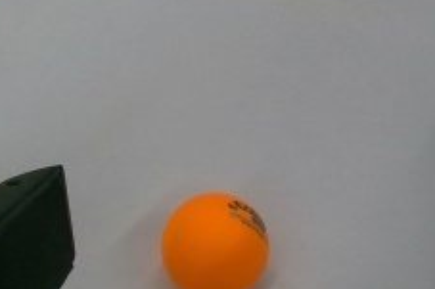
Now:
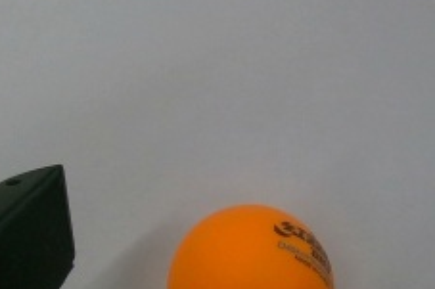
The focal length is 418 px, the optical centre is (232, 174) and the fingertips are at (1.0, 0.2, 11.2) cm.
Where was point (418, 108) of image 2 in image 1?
[332, 118]
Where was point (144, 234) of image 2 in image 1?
[136, 223]
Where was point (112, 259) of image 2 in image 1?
[112, 242]
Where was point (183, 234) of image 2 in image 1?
[165, 219]
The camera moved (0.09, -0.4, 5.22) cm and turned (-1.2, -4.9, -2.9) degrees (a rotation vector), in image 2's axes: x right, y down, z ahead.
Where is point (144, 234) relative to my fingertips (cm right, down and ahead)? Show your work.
Same point in image 1: (136, 223)
Lens distortion: small
Corrected for the turn = (136, 223) rotated by (1.2, 4.9, 2.9) degrees = (171, 210)
Shift in x = 171 - 144 = 27 px
Pixels from centre = 171 - 232 = -61 px
Depth = (focal length * move right - pixels from centre * move ahead) / shift = (418 * 0.09 - (-61) * 5.22) / 27 = (37.62 - (-318.42)) / 27 = 356.04 / 27 = 13.2 cm
Right of the camera = (x - centre x) * depth / focal length = (144 - 232) * 13.2 / 418 = -2.8 cm
Down from the camera = (y - centre y) * depth / focal length = (234 - 174) * 13.2 / 418 = 1.9 cm
From the fingertips = (right, down, depth) - fingertips = (-2.8, 1.9, 13.2) - (1.0, 0.2, 11.2) = (-3.8, 1.7, 2.0) cm
Between the fingers? no
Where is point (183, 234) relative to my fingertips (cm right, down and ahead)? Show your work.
Same point in image 1: (165, 219)
Lens distortion: small
Corrected for the turn = (165, 219) rotated by (1.2, 4.9, 2.9) degrees = (199, 207)
Shift in y = 207 - 234 = -27 px
Pixels from centre = 207 - 174 = 33 px
Depth = (focal length * move down - pixels from centre * move ahead) / shift = (418 * (-0.4) - 33 * 5.22) / (-27) = (-167.2 - 172.26) / (-27) = -339.46 / (-27) = 12.6 cm
Right of the camera = (x - centre x) * depth / focal length = (183 - 232) * 12.6 / 418 = -1.5 cm
Down from the camera = (y - centre y) * depth / focal length = (234 - 174) * 12.6 / 418 = 1.8 cm
From the fingertips = (right, down, depth) - fingertips = (-1.5, 1.8, 12.6) - (1.0, 0.2, 11.2) = (-2.5, 1.6, 1.4) cm
Between the fingers? no
